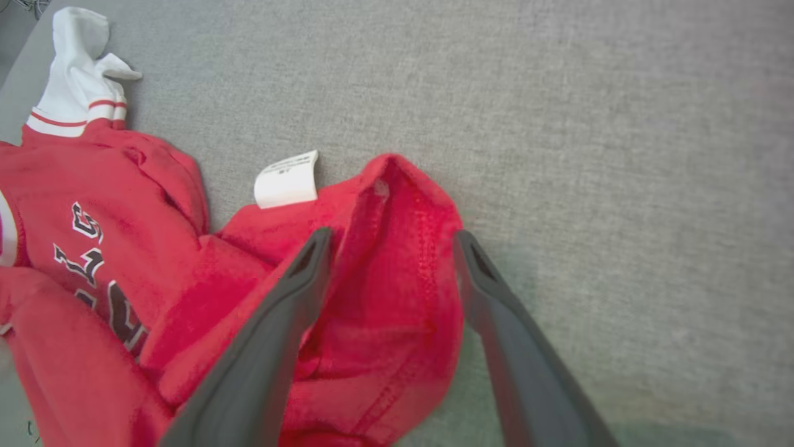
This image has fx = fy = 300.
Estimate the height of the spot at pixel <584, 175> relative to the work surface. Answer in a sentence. Measured up from the work surface, the spot at pixel <584, 175> is at 0.0 centimeters.
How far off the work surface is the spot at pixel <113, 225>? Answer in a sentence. Relative to the work surface, the height of the spot at pixel <113, 225> is 1.6 centimeters.
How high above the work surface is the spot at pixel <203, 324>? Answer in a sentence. Relative to the work surface, the height of the spot at pixel <203, 324> is 1.5 centimeters.
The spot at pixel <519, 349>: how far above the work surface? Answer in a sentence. The spot at pixel <519, 349> is 3.8 centimeters above the work surface.
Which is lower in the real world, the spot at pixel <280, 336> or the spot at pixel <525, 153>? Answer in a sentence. Of the spot at pixel <280, 336> and the spot at pixel <525, 153>, the spot at pixel <525, 153> is lower.
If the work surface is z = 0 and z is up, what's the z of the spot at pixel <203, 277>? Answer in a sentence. The spot at pixel <203, 277> is 1.8 centimeters above the work surface.
